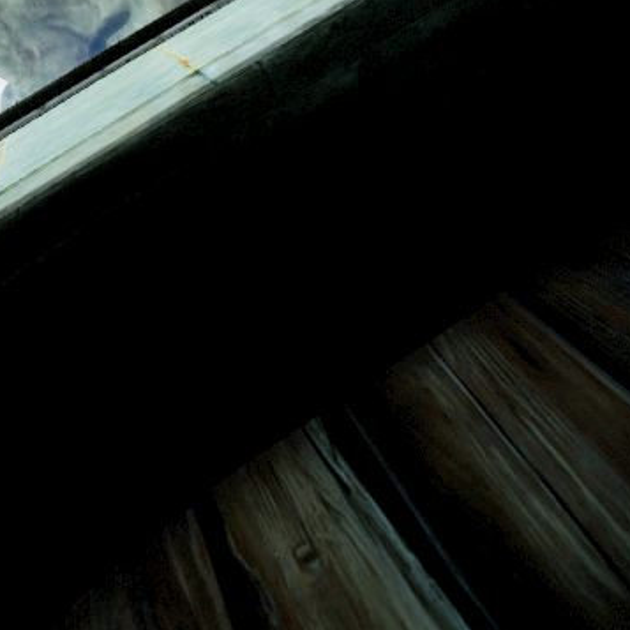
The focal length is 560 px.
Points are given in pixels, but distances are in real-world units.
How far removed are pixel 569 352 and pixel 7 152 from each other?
2.36 meters

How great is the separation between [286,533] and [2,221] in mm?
674

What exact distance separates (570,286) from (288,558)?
704 mm

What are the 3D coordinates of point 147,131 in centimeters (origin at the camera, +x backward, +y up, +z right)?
(-87, 29, -26)

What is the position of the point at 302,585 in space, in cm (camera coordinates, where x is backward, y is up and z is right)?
(-88, -40, -2)

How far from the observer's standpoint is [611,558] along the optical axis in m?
0.72

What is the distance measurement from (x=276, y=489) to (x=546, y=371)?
1.68 ft

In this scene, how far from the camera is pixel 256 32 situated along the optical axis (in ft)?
5.45

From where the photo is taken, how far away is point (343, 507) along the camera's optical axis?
951 mm

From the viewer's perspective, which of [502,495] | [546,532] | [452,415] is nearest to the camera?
[546,532]

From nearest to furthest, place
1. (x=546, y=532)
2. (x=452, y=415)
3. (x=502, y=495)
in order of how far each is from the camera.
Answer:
(x=546, y=532)
(x=502, y=495)
(x=452, y=415)

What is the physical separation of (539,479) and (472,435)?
0.43 feet

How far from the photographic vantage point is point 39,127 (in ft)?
8.40

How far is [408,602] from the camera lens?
79 centimetres

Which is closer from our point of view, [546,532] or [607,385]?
[546,532]

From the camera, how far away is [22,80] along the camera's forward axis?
125 feet

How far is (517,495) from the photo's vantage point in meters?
0.83

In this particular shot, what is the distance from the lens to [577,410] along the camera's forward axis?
2.91ft

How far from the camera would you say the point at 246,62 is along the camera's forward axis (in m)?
1.34

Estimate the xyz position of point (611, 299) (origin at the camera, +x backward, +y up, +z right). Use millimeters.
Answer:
(-1014, 33, 525)

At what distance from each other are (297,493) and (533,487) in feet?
1.29

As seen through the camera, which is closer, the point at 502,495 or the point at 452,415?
the point at 502,495

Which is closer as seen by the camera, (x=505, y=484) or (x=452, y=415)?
(x=505, y=484)
